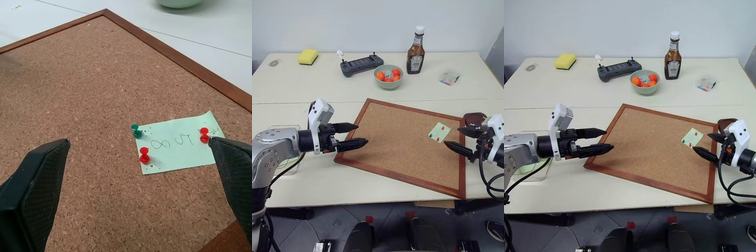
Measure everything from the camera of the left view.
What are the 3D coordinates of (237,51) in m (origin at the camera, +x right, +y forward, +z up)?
(0.147, 0.277, 0.099)

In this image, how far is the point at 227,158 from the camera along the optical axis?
8.9 centimetres

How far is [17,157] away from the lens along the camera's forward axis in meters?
0.184

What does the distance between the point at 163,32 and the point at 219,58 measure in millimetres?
102

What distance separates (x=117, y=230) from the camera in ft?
0.456

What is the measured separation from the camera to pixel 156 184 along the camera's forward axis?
0.516 ft

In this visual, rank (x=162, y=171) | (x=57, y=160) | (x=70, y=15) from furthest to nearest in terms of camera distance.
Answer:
1. (x=70, y=15)
2. (x=162, y=171)
3. (x=57, y=160)

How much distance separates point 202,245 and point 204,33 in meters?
0.291

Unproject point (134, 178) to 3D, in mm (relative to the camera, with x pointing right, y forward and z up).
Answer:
(7, 162, -41)

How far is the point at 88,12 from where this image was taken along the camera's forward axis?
40.6 cm

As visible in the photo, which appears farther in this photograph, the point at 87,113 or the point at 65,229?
the point at 87,113

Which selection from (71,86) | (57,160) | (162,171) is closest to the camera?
(57,160)

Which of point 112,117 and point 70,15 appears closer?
point 112,117

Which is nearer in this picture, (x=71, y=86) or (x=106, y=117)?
(x=106, y=117)

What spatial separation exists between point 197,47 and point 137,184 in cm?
22.6

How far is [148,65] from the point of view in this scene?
25.4 centimetres

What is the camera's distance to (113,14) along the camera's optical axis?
35.5cm

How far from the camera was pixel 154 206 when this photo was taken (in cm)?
14.7

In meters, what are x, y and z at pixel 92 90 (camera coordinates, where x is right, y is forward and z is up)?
(-0.038, 0.233, 0.040)

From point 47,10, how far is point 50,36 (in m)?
0.153

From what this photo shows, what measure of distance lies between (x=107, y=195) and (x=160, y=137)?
0.067 metres

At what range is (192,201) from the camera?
0.482 ft

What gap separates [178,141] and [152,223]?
0.071m
